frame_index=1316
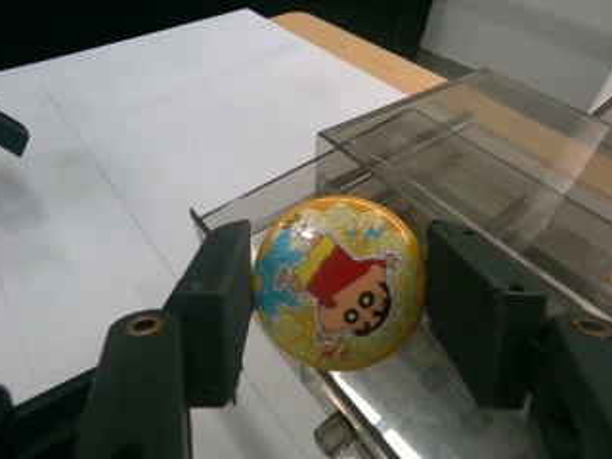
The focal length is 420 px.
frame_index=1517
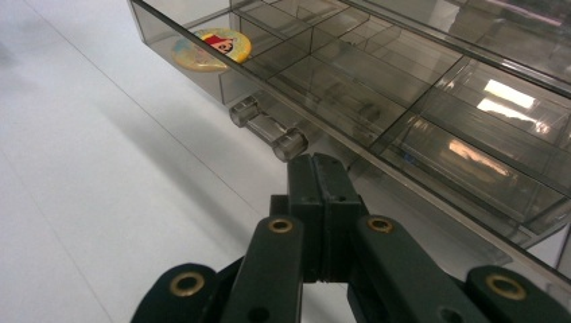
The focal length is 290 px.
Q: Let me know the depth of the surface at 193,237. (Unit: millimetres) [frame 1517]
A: 172 millimeters
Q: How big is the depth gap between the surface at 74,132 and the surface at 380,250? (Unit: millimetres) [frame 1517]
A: 156 millimeters
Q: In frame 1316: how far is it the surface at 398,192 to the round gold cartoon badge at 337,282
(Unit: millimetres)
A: 98 millimeters
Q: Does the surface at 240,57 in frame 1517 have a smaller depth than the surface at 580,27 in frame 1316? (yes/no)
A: Yes
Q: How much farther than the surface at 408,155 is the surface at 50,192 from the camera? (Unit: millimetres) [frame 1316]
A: 118 millimeters
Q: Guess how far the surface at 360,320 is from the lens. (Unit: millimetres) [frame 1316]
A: 85 millimeters
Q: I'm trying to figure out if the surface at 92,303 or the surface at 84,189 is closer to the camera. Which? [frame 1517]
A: The surface at 92,303
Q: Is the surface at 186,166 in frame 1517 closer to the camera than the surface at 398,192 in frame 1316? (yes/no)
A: No
